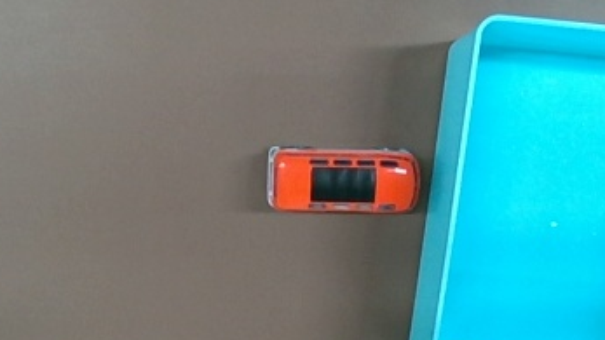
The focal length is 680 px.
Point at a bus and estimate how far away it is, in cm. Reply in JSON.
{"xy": [344, 178], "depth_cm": 51.9}
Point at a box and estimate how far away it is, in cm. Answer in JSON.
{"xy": [602, 250], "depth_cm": 58.8}
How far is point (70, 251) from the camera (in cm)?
58.4
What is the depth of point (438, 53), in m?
0.558
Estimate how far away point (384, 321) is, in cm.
59.7
